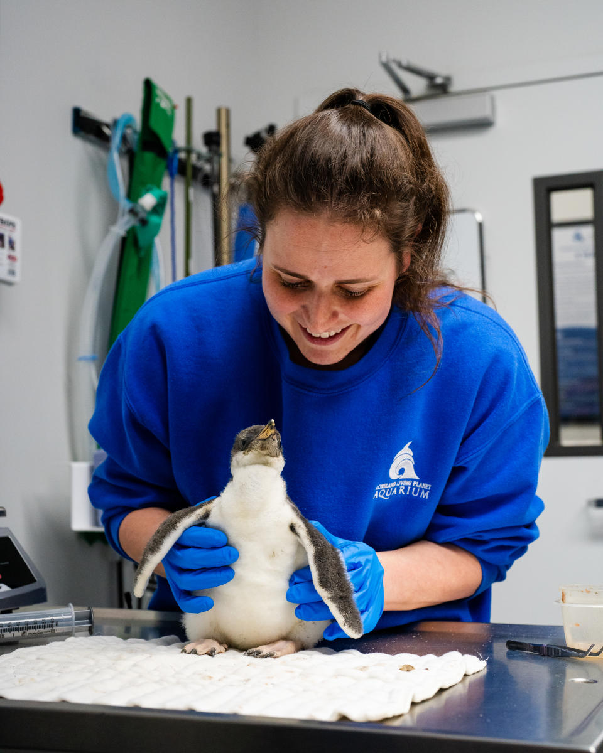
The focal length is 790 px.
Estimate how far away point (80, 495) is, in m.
2.174
